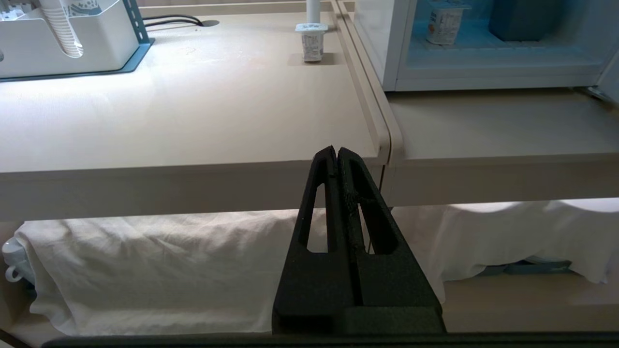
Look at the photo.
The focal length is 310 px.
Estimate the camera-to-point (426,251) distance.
754 millimeters
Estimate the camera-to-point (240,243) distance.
705 millimeters
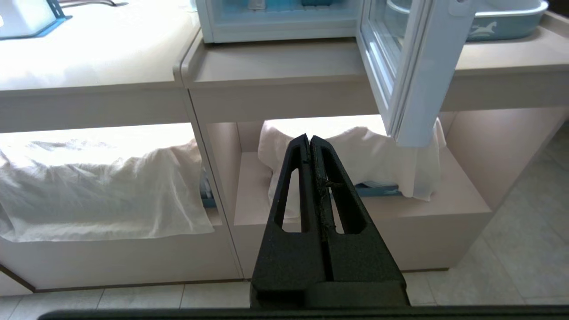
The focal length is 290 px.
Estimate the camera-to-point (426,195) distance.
921 millimeters
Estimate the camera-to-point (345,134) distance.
827 millimeters
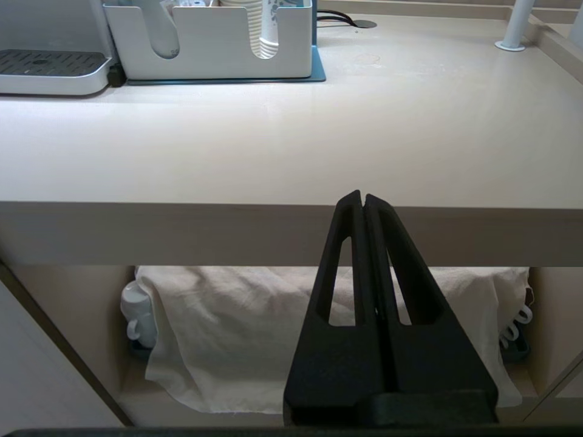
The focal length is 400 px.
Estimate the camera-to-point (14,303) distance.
517 millimeters
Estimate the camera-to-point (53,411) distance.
747 millimeters
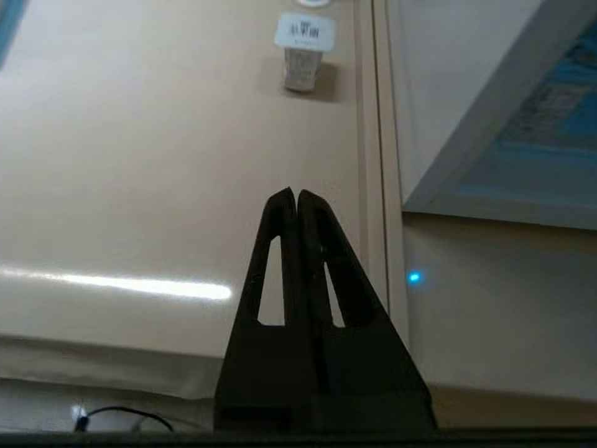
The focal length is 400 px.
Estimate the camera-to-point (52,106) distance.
431 millimeters
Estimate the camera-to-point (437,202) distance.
378 millimeters
